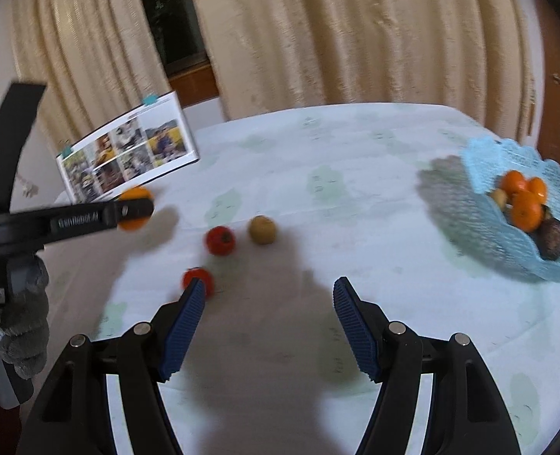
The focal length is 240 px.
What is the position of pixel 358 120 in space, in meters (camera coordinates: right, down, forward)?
(0.152, -0.202, 0.404)

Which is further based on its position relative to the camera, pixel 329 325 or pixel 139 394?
pixel 329 325

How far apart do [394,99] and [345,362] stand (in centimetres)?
69.5

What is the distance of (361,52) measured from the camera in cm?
55.0

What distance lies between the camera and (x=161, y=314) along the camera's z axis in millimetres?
82

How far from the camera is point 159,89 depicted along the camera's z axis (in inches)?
22.43

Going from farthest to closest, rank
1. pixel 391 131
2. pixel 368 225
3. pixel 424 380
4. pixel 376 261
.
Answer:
1. pixel 391 131
2. pixel 368 225
3. pixel 376 261
4. pixel 424 380

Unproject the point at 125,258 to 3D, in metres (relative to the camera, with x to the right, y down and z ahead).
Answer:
(-0.188, 0.039, 0.245)

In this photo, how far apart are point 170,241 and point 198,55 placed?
0.793 meters

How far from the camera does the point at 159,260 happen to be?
23.2 centimetres

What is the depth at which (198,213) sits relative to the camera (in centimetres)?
28.2

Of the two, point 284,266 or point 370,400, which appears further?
point 284,266

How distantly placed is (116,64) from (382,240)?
2.603 ft

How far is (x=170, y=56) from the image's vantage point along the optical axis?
67.0 centimetres

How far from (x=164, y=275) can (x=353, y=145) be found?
0.308 meters

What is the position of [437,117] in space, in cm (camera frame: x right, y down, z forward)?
(33.1, -22.4, 37.6)

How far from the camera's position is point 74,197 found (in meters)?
0.354

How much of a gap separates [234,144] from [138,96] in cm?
43.9

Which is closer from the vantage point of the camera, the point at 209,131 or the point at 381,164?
the point at 381,164

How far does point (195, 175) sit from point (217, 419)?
34.1 cm

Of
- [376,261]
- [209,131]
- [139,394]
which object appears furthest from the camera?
[209,131]

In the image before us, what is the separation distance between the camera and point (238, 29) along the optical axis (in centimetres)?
49.5

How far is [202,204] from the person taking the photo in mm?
295
